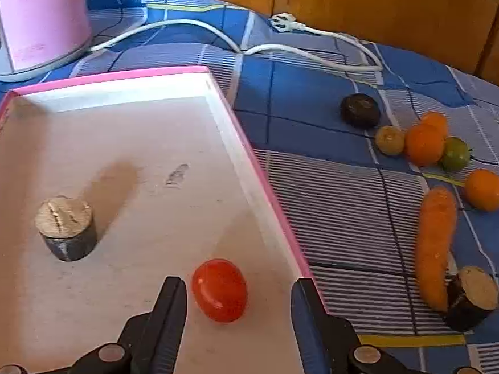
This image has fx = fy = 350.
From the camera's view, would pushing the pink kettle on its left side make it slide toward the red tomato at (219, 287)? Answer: yes
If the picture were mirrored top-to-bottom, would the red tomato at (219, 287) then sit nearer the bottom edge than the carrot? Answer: no
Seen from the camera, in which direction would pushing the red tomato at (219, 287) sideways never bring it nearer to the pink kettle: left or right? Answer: right
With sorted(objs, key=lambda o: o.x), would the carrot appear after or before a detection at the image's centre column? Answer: after
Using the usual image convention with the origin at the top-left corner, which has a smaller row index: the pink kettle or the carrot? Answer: the pink kettle
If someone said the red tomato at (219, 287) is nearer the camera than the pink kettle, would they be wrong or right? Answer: right
